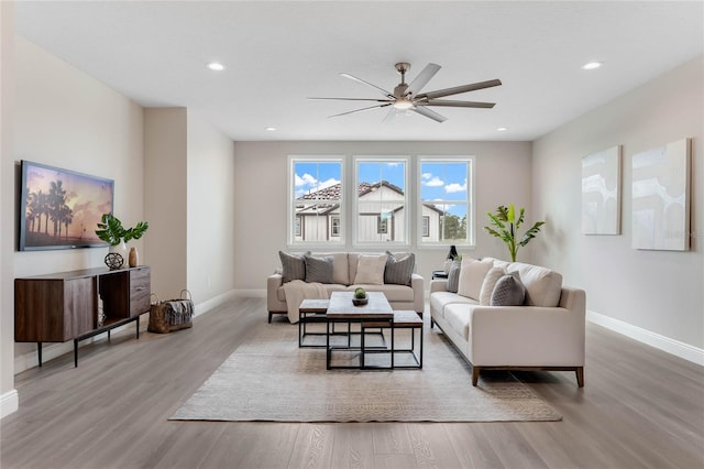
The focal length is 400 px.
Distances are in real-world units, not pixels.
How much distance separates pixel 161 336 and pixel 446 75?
4289 mm

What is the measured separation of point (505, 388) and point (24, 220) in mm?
4193

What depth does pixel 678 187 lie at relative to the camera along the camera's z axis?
3947mm

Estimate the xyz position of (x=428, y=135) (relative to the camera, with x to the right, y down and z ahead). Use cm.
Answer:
(134, -172, 708)

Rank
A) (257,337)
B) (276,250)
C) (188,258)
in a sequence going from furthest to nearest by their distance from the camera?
(276,250) → (188,258) → (257,337)

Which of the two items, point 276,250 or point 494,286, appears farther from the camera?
point 276,250

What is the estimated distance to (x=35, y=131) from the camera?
365 centimetres

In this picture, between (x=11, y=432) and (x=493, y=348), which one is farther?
(x=493, y=348)

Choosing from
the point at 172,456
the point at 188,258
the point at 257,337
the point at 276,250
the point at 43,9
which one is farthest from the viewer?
the point at 276,250

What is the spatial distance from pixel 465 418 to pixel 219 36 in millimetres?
3510

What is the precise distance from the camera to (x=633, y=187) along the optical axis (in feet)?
15.2

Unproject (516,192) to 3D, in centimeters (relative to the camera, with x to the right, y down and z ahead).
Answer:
(307, -79, 757)

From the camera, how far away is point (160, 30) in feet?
11.0

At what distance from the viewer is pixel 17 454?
212 centimetres

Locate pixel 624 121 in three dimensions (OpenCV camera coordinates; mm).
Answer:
(3252, -1347, 4836)

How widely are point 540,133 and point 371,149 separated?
115 inches

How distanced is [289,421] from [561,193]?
18.7ft

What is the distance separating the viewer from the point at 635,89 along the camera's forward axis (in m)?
4.66

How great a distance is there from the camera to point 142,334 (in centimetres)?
475

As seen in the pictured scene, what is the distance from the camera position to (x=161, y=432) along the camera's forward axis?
2.38m

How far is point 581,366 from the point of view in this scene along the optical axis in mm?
3117

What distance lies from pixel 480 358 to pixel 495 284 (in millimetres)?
667
